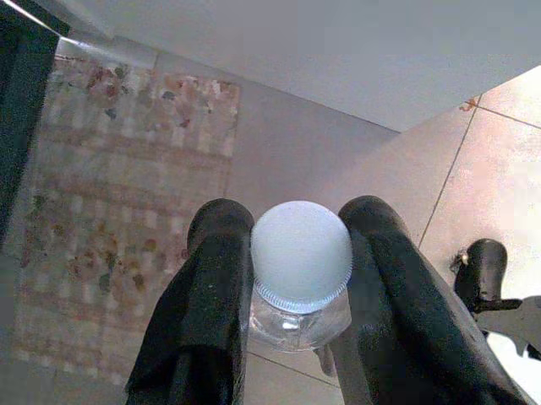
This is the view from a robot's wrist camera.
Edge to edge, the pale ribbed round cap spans 2.4 cm.
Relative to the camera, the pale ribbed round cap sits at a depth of 8.3 cm.
